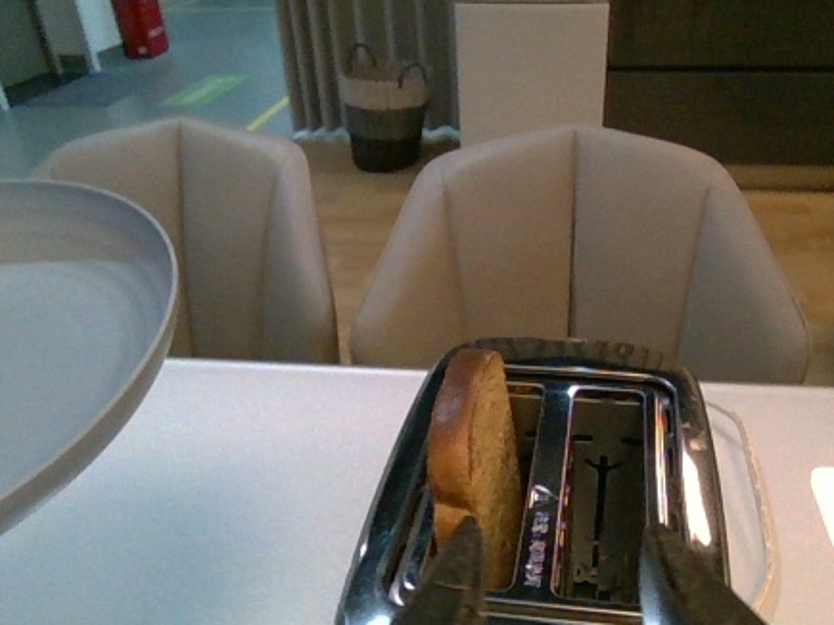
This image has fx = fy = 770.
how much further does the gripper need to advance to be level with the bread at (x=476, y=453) 18.8 cm
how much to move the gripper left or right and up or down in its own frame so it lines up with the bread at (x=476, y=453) left: 1.8 cm, down: 12.1 cm
